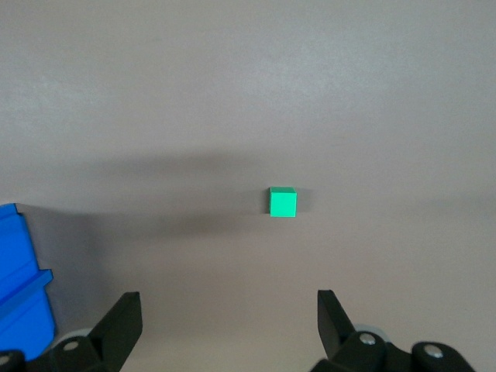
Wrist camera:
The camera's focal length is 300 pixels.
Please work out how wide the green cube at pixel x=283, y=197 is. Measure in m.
0.036 meters.

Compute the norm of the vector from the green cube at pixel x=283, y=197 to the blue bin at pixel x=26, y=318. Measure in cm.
42.4 centimeters.

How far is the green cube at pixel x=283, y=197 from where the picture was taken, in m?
0.413 meters.

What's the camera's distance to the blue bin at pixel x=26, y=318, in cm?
44.6 centimeters.

